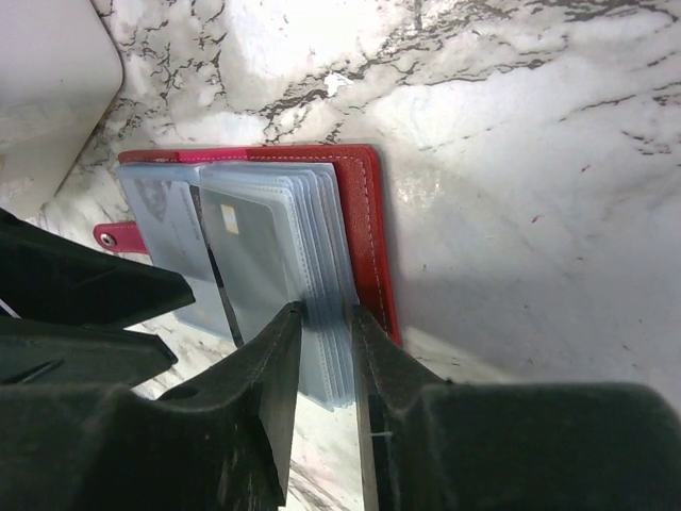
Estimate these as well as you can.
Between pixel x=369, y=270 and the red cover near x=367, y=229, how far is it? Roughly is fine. 15 mm
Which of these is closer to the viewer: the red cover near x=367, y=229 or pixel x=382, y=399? pixel x=382, y=399
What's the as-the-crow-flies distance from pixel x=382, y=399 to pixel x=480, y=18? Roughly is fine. 85 mm
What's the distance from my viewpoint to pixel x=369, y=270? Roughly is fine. 141 mm
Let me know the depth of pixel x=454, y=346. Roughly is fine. 140 mm
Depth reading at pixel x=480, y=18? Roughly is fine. 93 mm
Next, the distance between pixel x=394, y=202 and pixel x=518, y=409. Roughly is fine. 102 mm
